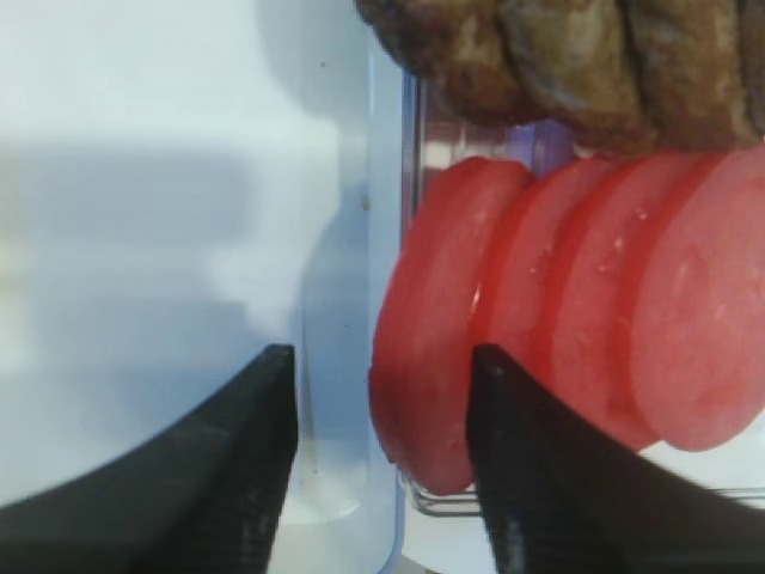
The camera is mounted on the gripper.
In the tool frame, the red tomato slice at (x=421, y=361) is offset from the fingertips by 7 mm to the right, 10 mm up and 5 mm back.
